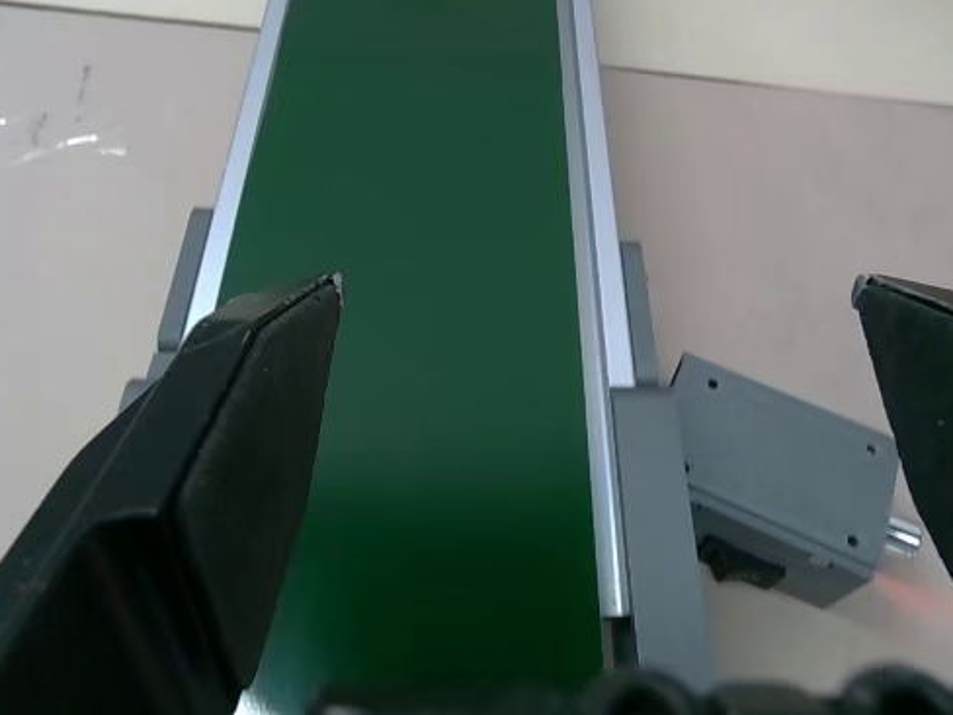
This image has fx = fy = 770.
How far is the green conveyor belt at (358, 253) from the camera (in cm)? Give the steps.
True size ≈ 7.5 cm
Edges: (229, 262), (572, 239)
Size in the image = √((572 - 229)² + (262 - 239)²) = 344 px
Distance from the camera = focal length · true size / size in the image = 770 · 7.5 / 344 = 16.8 cm
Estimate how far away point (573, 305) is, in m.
0.16
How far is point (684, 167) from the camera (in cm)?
27.5
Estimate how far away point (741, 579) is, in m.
0.19
